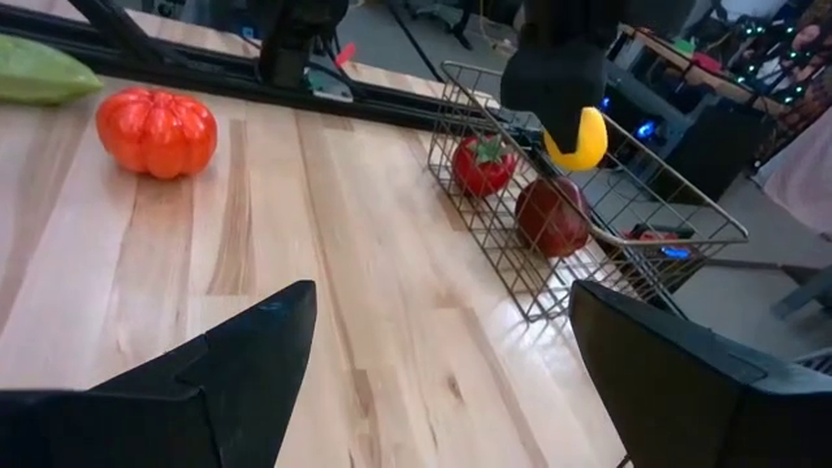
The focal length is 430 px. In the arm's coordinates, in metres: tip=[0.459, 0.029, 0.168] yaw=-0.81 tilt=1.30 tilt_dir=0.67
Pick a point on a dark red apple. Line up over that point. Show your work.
Dark red apple: at (551, 215)
Going straight down, the gripper lands: below the picture
Offset right in the picture ≈ 0.170 m
Offset up in the picture ≈ 0.276 m
Picture right, in the arm's axes = (cos(yaw), sin(yaw)) = (cos(-0.81), sin(-0.81)) = (0.689, -0.724)
Picture up, in the arm's axes = (-sin(yaw), cos(yaw)) = (0.724, 0.689)
Move = offset right × picture right + offset up × picture up = 0.170 × (0.689, -0.724) + 0.276 × (0.724, 0.689) = (0.317, 0.067) m
Goal = tip + move = (0.459, 0.029) + (0.317, 0.067) = (0.776, 0.096) m
Distance to move = √(0.317² + 0.067²) = 0.324 m
Lined up to begin with (within 0.02 m)? 0.324 ≥ 0.02, so no
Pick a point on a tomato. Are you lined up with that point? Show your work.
Tomato: at (482, 165)
Going straight down, the gripper lands: below the picture
Offset right in the picture ≈ 0.102 m
Offset up in the picture ≈ 0.336 m
Picture right, in the arm's axes = (cos(yaw), sin(yaw)) = (cos(-0.81), sin(-0.81)) = (0.689, -0.724)
Picture up, in the arm's axes = (-sin(yaw), cos(yaw)) = (0.724, 0.689)
Move = offset right × picture right + offset up × picture up = 0.102 × (0.689, -0.724) + 0.336 × (0.724, 0.689) = (0.314, 0.158) m
Goal = tip + move = (0.459, 0.029) + (0.314, 0.158) = (0.773, 0.187) m
Distance to move = √(0.314² + 0.158²) = 0.352 m
Lined up (within 0.02 m)? 0.352 ≥ 0.02, so no
